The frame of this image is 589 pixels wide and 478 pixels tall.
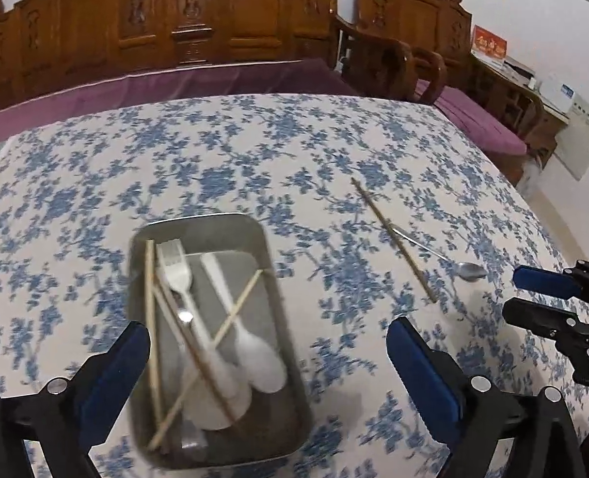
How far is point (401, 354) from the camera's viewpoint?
102mm

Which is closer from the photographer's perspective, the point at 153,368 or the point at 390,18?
the point at 153,368

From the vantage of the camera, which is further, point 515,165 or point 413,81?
point 515,165

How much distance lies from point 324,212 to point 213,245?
0.476 feet

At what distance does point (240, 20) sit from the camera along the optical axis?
3.035ft

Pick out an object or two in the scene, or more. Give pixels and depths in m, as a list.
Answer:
- single chopstick [395, 240]: 0.354 m
- white fork [174, 277]: 0.253 m
- metal tray [270, 313]: 0.270 m
- purple cushion [182, 78]: 0.870 m
- metal spoon [471, 270]: 0.339 m

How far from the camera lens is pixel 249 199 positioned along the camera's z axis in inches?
14.33

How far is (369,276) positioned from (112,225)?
0.302 meters

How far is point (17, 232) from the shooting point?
0.273m

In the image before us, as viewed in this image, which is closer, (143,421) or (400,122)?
(143,421)

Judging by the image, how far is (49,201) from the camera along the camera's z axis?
316 millimetres

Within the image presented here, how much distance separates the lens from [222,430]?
19.6cm

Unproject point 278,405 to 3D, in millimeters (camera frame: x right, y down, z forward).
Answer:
(-11, 137, 218)

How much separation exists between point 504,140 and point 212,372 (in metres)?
1.242

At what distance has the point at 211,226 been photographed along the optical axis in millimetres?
273

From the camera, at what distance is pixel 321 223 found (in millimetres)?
354

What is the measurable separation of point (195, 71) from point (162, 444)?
1.097 meters

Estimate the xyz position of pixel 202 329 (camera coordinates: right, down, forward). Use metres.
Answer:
(-0.075, 0.075, 0.230)
